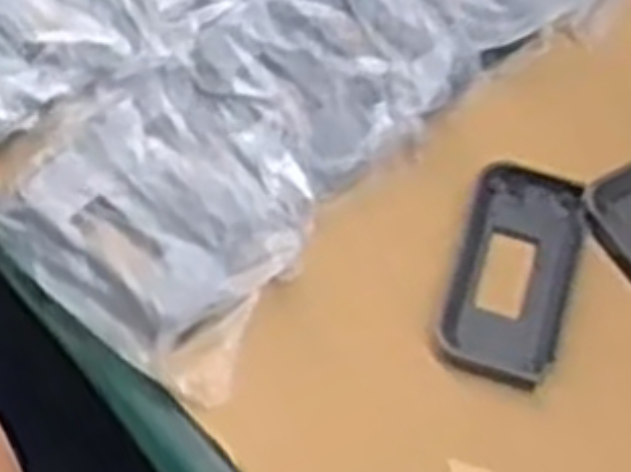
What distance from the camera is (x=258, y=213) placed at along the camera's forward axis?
46.6cm

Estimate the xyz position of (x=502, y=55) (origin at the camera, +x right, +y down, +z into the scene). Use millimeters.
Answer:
(65, -63, 531)

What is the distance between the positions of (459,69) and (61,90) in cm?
13.5

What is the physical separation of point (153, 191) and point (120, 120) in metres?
0.030

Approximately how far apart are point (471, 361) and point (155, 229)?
10.5 cm

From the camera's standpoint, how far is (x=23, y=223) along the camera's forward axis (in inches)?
18.58

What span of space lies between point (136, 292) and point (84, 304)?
0.017 m

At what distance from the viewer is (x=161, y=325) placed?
1.495 ft

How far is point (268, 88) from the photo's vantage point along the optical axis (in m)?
0.506

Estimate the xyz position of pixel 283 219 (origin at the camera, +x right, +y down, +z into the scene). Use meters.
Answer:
(-0.010, -0.005, 0.465)

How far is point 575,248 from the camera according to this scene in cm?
49.1

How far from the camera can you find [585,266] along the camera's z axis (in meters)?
0.491

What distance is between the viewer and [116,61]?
1.643ft

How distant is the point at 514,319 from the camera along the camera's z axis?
1.554 feet

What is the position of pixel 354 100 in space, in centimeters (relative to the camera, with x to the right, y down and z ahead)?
(1.3, -4.6, 50.6)

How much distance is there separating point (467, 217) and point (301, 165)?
5.8 centimetres

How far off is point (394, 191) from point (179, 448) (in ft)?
0.396

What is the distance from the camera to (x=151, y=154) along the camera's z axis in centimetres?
48.3
